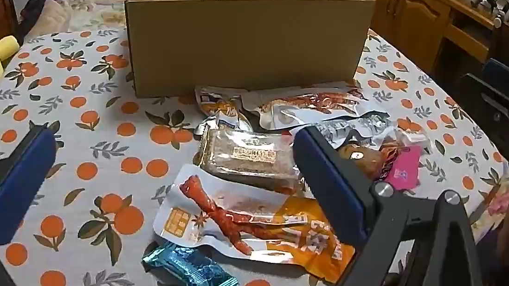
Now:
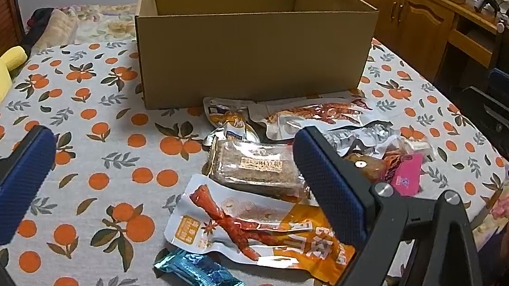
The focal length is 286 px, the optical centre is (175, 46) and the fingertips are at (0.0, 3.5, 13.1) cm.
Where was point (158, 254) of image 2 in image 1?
[146, 247]
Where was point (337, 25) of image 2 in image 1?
[333, 14]
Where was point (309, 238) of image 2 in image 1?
[304, 232]
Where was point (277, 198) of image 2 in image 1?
[271, 190]
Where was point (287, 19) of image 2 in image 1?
[282, 7]
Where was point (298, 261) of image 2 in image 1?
[292, 256]
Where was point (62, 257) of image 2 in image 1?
[49, 250]
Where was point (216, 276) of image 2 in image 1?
[207, 271]
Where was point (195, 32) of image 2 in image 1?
[185, 17]
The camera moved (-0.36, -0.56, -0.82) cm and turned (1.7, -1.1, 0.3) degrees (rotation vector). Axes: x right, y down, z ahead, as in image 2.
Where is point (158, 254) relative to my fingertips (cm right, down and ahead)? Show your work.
Same point in image 1: (146, 247)
Lens distortion: too large to triangulate
Depth by eye ≈ 18.0 cm
Right of the camera ≈ -1.4 cm
Down from the camera ≈ 16.3 cm
From the fingertips = (right, down, depth) − fingertips = (-1.4, 16.3, 18.0) − (0.0, 3.5, 13.1) = (-1.4, 12.8, 4.9) cm
Would the fingertips close on that exact spot? no
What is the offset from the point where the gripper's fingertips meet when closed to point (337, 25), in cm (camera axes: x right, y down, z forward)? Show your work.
Same point in image 1: (333, 14)
Lens distortion: too large to triangulate
Depth by eye ≈ 30.1 cm
Right of the camera ≈ 19.2 cm
Down from the camera ≈ -2.5 cm
From the fingertips = (right, down, depth) − fingertips = (19.2, -2.5, 30.1) − (0.0, 3.5, 13.1) = (19.2, -6.0, 17.0) cm
Would the fingertips close on that exact spot? no
